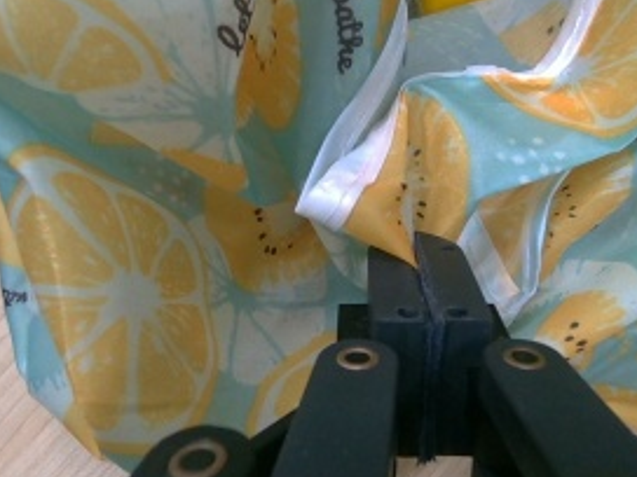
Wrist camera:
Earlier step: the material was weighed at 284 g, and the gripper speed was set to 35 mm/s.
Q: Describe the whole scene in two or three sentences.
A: A black gripper reaches in from the bottom and its jaws are closed around part of a crumpled, fruit-patterned material. The material is teal with yellow and orange fruit slices, some dark lettering and white edging. A pale wood-like surface shows at the lower left, and a bit of something bright yellow is visible at the top.
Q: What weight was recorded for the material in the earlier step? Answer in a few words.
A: 284 g
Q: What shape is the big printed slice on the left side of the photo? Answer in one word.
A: Round
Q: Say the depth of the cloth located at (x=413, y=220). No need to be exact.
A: Approximately 10 cm
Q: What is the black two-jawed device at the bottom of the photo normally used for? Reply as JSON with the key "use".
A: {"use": "gripping and holding objects"}
